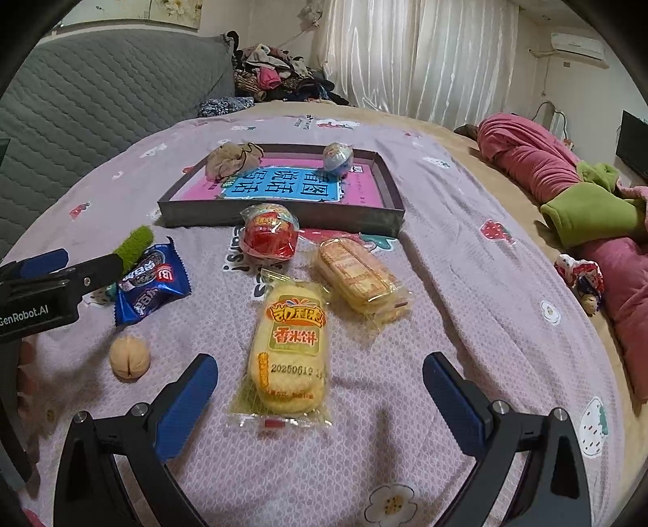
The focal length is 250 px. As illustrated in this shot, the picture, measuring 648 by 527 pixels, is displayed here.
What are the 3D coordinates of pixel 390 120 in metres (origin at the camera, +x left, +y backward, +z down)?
(-0.345, -1.021, -0.820)

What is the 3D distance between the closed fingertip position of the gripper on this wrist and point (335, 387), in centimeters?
2.8

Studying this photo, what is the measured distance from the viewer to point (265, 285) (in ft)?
0.665

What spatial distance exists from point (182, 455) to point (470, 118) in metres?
3.275

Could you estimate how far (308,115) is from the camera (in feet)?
2.468

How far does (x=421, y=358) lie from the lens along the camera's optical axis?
0.518ft

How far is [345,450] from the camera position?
0.367 feet

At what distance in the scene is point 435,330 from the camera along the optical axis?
0.176 meters

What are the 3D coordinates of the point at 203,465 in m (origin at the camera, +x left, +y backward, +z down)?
(0.063, -0.096, 0.098)

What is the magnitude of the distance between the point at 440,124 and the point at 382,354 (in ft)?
9.637

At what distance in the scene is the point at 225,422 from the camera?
0.116 m

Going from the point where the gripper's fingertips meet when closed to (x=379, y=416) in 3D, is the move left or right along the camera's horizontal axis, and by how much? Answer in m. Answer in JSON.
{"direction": "right", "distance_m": 0.032}

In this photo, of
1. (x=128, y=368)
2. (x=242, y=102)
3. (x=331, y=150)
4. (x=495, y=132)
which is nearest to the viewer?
(x=128, y=368)

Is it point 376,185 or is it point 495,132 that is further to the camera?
point 495,132

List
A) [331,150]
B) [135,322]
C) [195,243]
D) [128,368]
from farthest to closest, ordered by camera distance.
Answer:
[331,150], [195,243], [135,322], [128,368]

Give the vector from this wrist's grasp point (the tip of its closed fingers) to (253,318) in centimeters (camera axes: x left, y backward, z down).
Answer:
(5.0, -4.4, -1.1)

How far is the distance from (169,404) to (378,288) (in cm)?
14.0

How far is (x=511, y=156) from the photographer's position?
0.570 meters

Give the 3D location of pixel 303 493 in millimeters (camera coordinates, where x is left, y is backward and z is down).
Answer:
(9, -93, 107)

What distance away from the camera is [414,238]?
0.258m

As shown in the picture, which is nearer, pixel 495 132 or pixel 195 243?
pixel 195 243

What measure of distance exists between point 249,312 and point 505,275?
10.75 inches

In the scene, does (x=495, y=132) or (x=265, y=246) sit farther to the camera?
(x=495, y=132)

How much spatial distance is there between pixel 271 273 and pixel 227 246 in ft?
0.230

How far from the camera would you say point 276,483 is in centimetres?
9.5

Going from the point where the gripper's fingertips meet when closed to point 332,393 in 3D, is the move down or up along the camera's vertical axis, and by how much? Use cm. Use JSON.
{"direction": "down", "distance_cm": 2.8}

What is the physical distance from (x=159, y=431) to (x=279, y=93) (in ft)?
6.412
